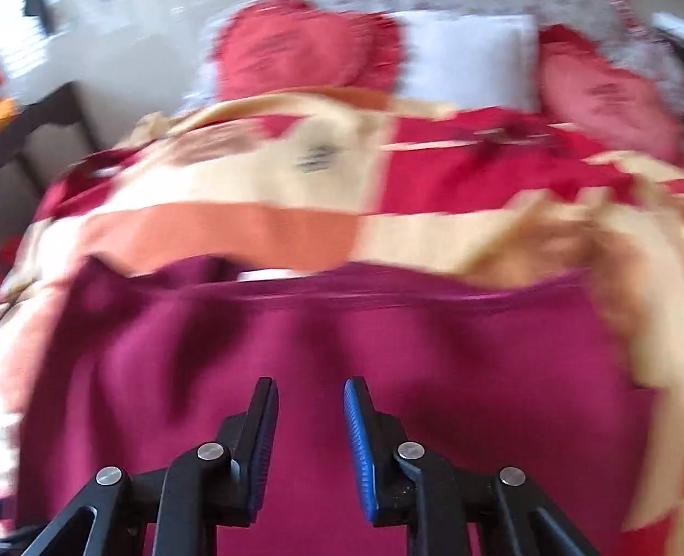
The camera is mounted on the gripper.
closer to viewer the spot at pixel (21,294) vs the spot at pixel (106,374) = spot at pixel (106,374)
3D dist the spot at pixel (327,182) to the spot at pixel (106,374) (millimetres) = 221
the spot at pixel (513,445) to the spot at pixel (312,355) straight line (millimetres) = 95
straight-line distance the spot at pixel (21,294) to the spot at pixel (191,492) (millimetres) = 440
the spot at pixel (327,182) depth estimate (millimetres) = 270
